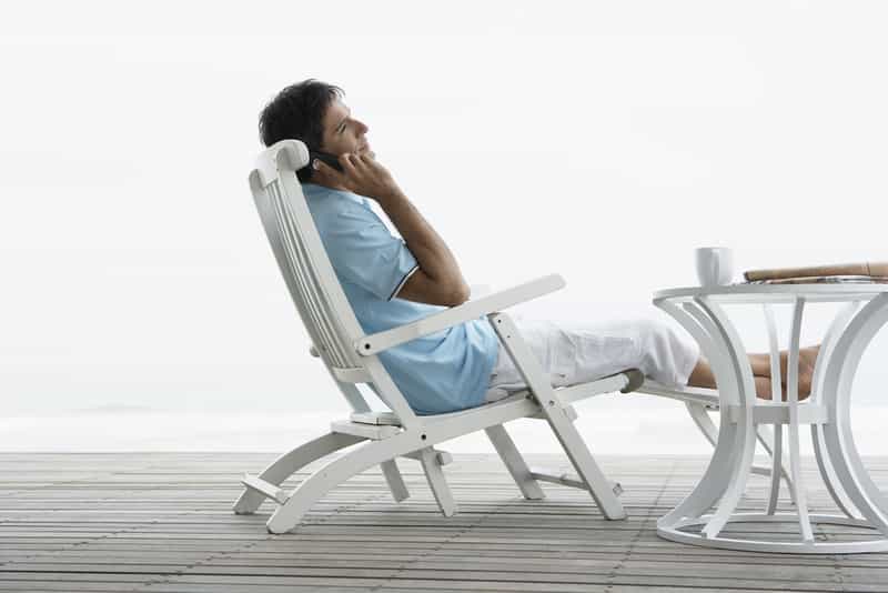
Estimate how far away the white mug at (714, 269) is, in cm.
488.7
